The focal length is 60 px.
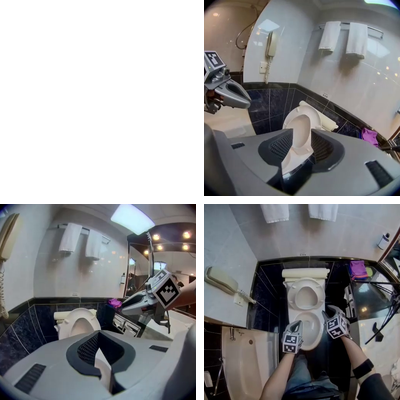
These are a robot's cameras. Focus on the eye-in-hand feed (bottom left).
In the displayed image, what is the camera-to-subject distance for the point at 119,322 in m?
0.581

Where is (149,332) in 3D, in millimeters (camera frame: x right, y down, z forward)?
(390, 238, 325)

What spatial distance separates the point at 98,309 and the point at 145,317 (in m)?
0.543

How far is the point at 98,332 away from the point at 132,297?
19.7cm

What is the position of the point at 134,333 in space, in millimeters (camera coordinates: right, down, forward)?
(324, 289, 432)

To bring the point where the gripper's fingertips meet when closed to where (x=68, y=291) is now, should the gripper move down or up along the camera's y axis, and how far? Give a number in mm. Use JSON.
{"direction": "up", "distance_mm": 157}

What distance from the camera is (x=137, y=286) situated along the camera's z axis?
0.985 m

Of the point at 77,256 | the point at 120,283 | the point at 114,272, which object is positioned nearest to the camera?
the point at 77,256

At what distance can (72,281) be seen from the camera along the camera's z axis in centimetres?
51.3

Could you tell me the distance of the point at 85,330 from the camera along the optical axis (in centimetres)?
46.9

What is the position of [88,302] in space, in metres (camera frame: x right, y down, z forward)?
(-0.111, 0.007, 0.650)

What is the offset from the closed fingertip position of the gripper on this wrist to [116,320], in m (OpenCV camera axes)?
(0.200, 0.154, 0.510)

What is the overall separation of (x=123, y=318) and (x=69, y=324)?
1.600 feet

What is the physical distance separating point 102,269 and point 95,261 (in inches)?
4.43

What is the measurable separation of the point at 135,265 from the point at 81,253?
101.3cm

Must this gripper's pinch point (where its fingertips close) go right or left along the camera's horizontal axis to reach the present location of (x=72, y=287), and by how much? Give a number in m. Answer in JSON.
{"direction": "left", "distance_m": 0.256}

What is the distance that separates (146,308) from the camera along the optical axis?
0.476 feet

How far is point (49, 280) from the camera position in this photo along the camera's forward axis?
406 millimetres

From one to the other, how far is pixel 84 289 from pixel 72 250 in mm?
381

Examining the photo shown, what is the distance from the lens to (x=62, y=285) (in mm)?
475

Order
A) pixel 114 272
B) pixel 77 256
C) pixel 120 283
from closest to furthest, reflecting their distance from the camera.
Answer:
pixel 77 256 → pixel 114 272 → pixel 120 283

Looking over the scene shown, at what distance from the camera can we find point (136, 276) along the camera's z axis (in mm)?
954

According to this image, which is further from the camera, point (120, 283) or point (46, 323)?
point (120, 283)

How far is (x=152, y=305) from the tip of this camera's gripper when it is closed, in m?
0.154

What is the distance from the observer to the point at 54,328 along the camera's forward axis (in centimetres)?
52.9

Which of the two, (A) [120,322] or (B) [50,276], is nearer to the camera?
(B) [50,276]
